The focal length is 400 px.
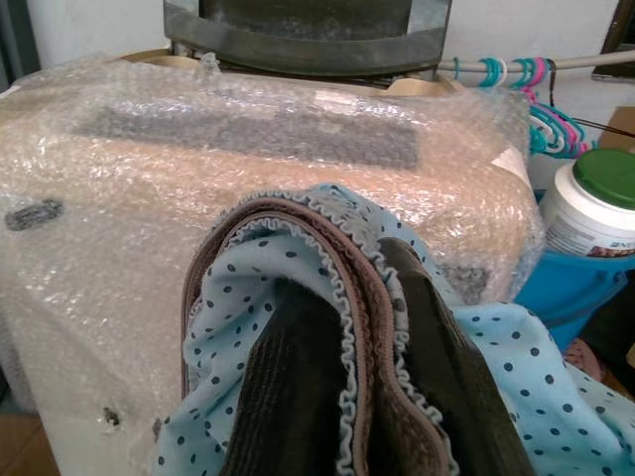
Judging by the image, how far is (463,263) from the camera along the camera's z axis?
0.298m

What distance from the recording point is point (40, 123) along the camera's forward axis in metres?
0.332

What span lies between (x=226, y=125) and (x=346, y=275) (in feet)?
0.967

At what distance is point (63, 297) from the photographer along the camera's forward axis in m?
0.347

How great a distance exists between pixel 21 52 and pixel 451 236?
2.794ft

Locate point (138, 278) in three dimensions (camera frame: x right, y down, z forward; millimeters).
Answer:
(-144, 36, 325)

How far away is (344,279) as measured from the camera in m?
0.062

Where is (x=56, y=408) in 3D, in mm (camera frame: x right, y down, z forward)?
(-275, 183, 425)

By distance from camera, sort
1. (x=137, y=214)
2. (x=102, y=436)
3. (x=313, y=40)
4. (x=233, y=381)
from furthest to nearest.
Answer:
1. (x=313, y=40)
2. (x=102, y=436)
3. (x=137, y=214)
4. (x=233, y=381)

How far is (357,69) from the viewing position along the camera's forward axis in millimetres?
587

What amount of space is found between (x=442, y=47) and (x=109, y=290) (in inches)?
20.10

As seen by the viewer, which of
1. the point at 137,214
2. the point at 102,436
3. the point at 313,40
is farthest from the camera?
the point at 313,40

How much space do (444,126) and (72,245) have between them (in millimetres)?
323

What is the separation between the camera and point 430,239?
0.975ft

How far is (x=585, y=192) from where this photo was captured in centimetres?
46.6

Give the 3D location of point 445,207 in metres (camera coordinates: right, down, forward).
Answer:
(0.093, -0.019, 0.292)

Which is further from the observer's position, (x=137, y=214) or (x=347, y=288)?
(x=137, y=214)

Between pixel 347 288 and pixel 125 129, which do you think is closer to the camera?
pixel 347 288

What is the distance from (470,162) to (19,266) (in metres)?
0.384

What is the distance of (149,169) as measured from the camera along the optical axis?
30.9cm

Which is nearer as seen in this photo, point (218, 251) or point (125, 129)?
point (218, 251)

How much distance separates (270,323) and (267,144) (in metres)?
0.269

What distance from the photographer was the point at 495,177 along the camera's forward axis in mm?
299
